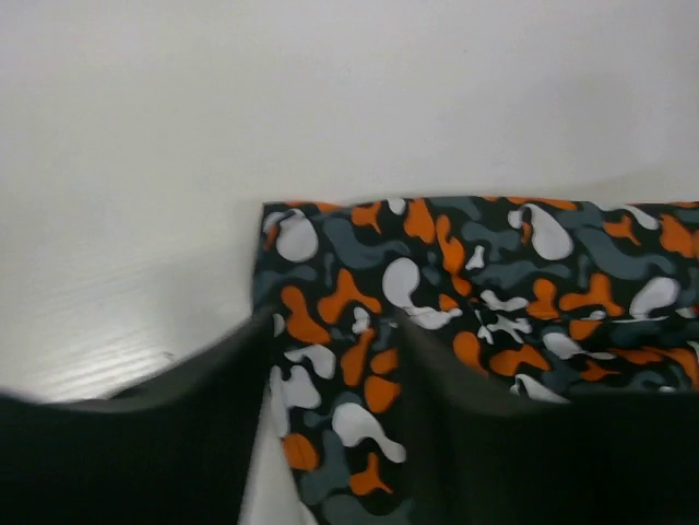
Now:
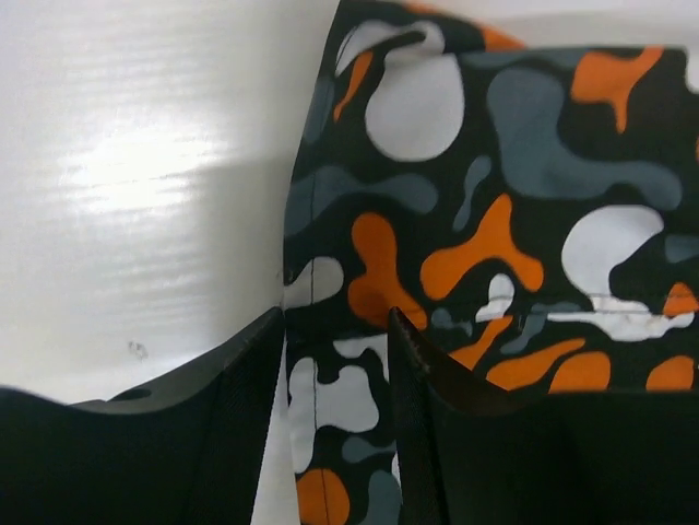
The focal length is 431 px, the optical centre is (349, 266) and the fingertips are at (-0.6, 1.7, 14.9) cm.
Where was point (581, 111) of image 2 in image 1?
[361, 228]
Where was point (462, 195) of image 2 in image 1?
[325, 270]
